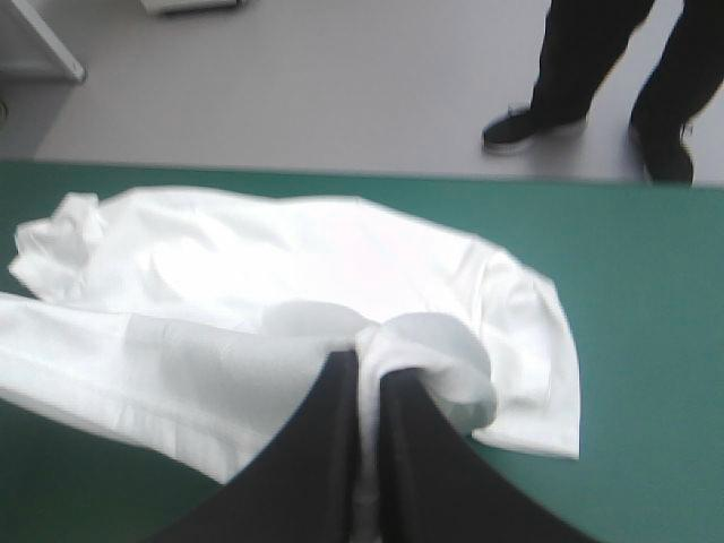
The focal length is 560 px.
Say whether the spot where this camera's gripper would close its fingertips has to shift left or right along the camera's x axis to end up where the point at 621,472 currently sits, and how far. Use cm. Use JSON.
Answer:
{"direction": "right", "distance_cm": 18.0}

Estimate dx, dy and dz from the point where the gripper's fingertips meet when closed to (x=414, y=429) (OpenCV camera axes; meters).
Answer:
(0.007, -0.004, -0.036)

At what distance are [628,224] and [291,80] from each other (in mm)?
1532

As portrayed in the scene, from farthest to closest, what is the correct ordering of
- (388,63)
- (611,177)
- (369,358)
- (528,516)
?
(388,63) → (611,177) → (369,358) → (528,516)

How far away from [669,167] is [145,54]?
180.5 cm

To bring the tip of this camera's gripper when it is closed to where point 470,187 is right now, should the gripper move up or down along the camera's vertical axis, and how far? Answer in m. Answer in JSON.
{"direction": "up", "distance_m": 0.089}

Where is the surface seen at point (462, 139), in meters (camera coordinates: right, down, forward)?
(0.284, -0.295, 1.564)

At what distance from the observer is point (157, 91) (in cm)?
198.6

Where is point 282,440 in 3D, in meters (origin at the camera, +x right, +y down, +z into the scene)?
(-0.012, 0.029, 0.084)

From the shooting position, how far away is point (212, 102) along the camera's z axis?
1.89 m

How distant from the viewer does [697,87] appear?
3.706 ft

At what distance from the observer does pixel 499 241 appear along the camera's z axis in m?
0.51

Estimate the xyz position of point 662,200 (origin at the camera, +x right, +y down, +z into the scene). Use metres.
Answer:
(0.265, -0.039, 0.495)

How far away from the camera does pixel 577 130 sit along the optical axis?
4.771ft

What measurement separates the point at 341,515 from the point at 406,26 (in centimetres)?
195.8

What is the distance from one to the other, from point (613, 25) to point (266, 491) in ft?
3.72

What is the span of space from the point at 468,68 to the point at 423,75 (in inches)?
5.40

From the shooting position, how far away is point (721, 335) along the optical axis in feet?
1.40

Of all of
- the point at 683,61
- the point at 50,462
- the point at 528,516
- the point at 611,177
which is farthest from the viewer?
the point at 611,177

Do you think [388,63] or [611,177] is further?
[388,63]

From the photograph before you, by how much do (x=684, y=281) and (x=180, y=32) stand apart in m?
2.11

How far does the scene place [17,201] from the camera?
0.67 metres

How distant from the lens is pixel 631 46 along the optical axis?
1.60 metres

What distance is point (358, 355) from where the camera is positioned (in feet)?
0.38

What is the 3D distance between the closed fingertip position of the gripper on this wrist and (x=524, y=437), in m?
0.33

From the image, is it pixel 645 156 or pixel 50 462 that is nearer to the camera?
pixel 50 462
